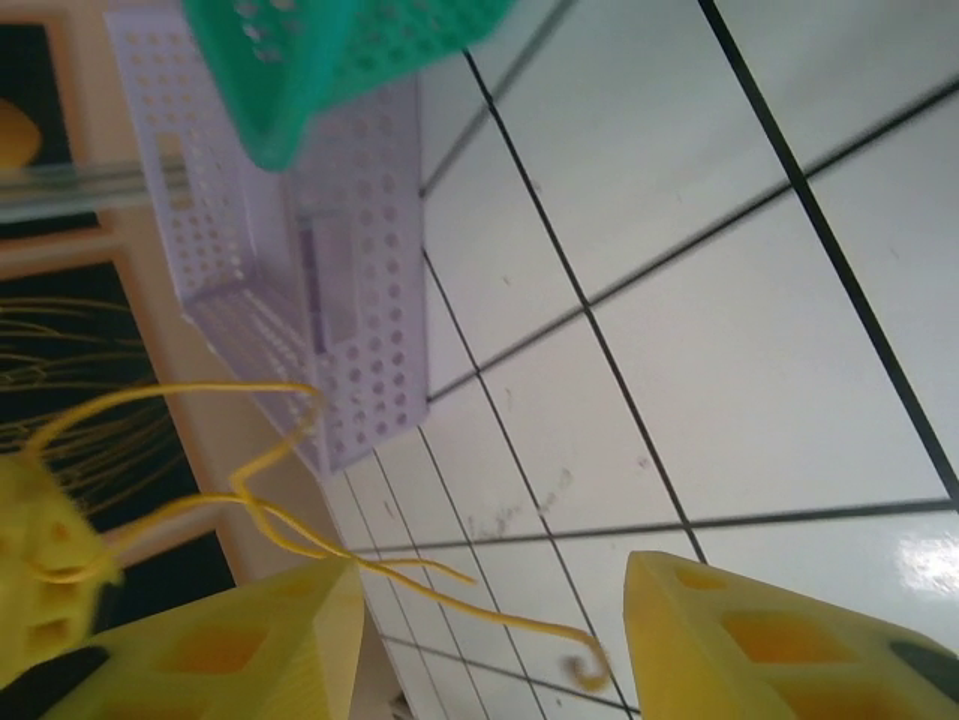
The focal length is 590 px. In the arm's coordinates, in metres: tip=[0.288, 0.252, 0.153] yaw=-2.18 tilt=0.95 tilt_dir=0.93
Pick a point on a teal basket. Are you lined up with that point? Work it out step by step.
Teal basket: pixel (318, 63)
Where the gripper would land if lowered straight down: (886, 356)
Gap right in the image: about -0.113 m
Gap up in the image: about 0.078 m
Image right, in the arm's axes = (cos(yaw), sin(yaw)) = (cos(-2.18), sin(-2.18)) = (-0.572, -0.820)
Image up, in the arm's axes = (-sin(yaw), cos(yaw)) = (0.820, -0.572)
Move = gap right * image right + gap up * image up = -0.113 * (-0.572, -0.820) + 0.078 * (0.820, -0.572) = (0.129, 0.048) m
Goal = tip + move = (0.288, 0.252) + (0.129, 0.048) = (0.417, 0.300) m
Length of the move = sqrt(0.129^2 + 0.048^2) = 0.138 m
Lined up (within 0.02 m)? 0.138 >= 0.02, so no
